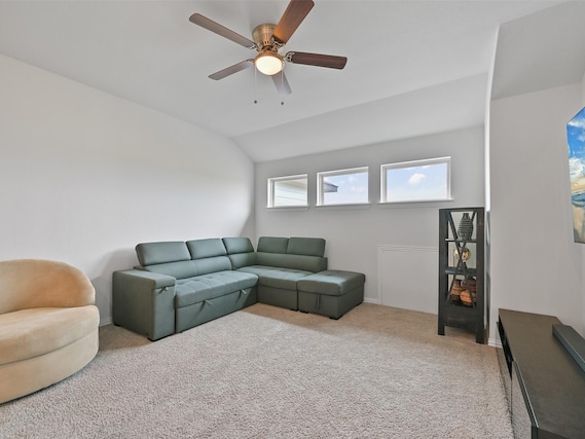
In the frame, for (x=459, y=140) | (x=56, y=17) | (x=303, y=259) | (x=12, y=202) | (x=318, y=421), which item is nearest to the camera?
(x=318, y=421)

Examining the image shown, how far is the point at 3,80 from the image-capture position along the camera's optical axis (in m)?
2.46

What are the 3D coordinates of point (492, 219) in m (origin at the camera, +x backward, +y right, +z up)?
(-2.54, 1.91, 0.00)

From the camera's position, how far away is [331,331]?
9.74 ft

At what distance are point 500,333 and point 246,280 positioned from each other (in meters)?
2.85

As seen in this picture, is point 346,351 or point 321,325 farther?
point 321,325

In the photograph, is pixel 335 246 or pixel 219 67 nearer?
pixel 219 67

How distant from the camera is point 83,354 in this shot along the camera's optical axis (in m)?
2.12

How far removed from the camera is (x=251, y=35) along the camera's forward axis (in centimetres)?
221

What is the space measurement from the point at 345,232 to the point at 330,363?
7.70ft

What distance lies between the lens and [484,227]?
292 cm

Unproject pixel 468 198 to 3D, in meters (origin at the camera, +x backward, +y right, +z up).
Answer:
(-3.47, 2.29, 0.27)

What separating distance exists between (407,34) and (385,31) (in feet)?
0.65

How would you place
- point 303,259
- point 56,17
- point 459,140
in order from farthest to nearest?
point 303,259 → point 459,140 → point 56,17

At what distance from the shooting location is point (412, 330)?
2.99 m

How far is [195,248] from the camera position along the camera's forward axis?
395 centimetres

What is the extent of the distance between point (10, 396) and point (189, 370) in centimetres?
113

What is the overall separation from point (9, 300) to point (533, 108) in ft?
16.2

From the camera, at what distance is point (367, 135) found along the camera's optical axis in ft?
13.1

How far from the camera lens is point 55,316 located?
2090 mm

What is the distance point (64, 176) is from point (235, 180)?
2.62m

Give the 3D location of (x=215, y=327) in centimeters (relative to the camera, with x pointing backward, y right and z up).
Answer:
(-307, -91, -127)
